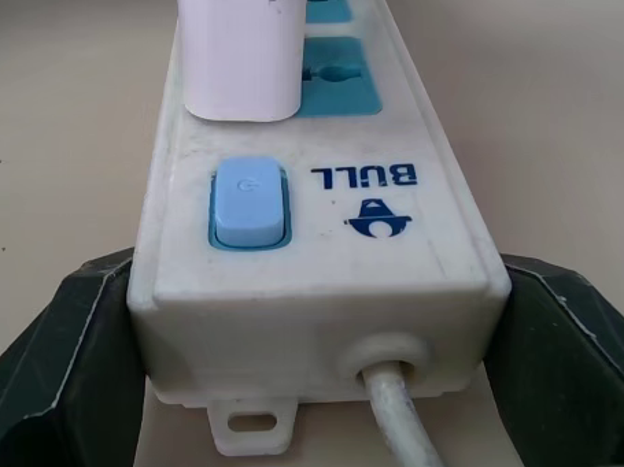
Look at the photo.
From the camera, how far is the blue switch at (247, 200), in cm? Just the number. 8.4
Camera distance of the power strip at (314, 215), in cm? Just the number. 8.7
Identify the one closer to the camera: pixel (421, 132) or pixel (453, 315). pixel (453, 315)
How distant is the blue switch at (247, 200) from the power strip at (314, 215), in cm? Just the number. 1.1
What's the distance from my viewpoint to pixel (377, 162), in cm? Just the number. 9.6
please estimate depth for pixel (335, 232)
In cm, please. Just the number. 8.5
